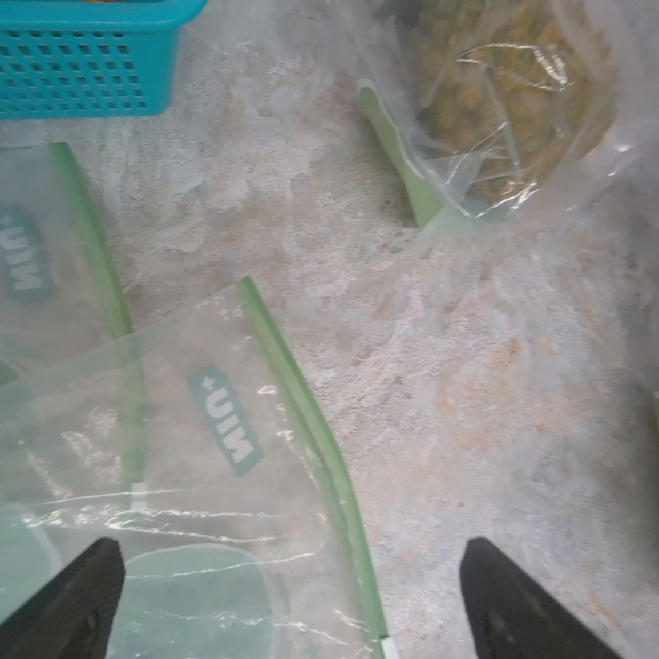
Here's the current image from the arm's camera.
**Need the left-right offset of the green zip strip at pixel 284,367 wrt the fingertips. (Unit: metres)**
0.007 to the left

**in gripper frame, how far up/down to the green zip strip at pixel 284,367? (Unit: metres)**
0.052 down

